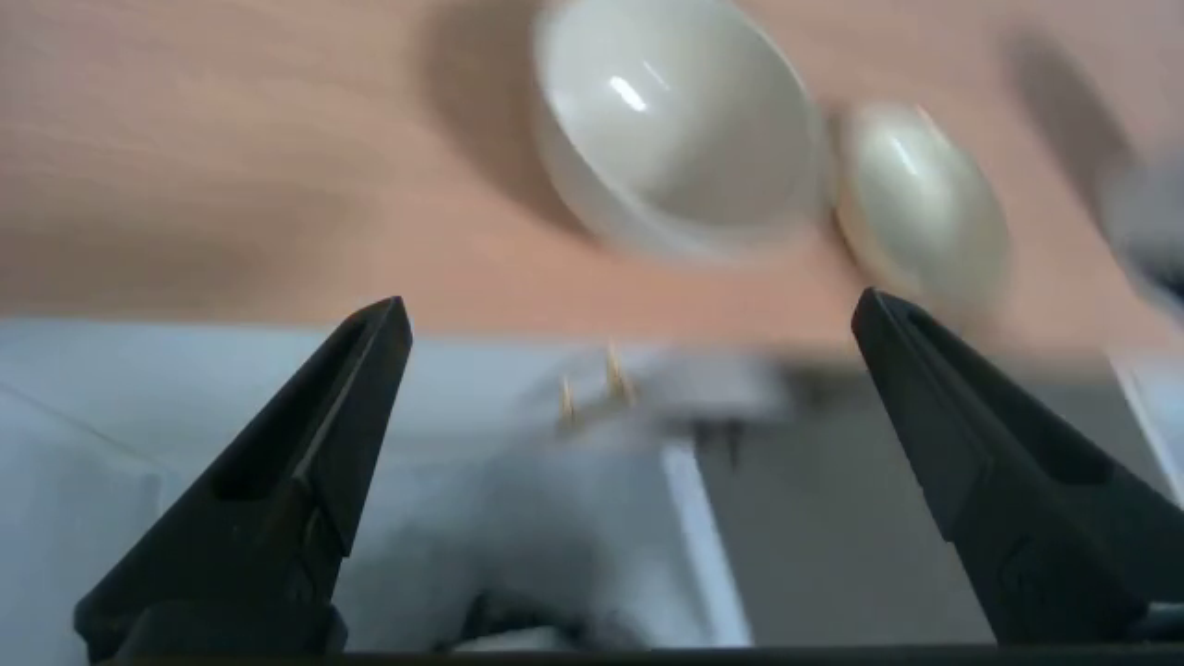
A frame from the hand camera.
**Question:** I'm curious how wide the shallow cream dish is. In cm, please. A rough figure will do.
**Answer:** approx. 13 centimeters

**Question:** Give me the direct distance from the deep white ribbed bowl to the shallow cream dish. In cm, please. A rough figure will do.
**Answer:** approx. 17 centimeters

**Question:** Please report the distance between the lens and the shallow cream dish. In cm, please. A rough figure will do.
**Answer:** approx. 37 centimeters

